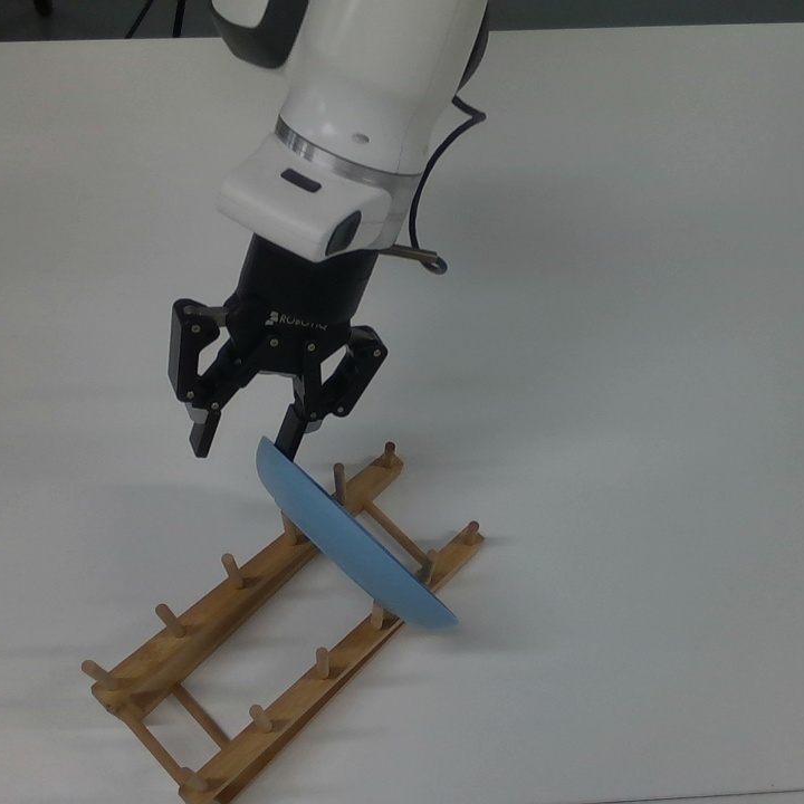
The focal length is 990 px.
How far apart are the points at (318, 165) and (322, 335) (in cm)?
12.7
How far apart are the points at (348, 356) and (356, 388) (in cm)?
2.2
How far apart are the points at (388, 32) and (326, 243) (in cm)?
10.9
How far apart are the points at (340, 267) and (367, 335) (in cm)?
9.0
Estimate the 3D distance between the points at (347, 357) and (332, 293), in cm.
8.2
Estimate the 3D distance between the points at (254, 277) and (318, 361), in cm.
7.2
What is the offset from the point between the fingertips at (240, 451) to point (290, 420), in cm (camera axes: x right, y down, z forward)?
3.3, -2.1, 0.3
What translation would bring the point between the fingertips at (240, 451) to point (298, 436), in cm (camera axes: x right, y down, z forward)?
3.9, -1.1, -0.3
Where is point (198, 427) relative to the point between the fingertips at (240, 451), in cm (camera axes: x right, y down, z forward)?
-2.2, -1.7, -3.4
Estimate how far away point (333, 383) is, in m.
0.675
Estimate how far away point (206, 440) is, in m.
0.638
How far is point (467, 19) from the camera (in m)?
0.507
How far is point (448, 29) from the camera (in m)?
0.504
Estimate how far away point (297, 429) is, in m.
0.663
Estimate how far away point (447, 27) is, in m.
0.502
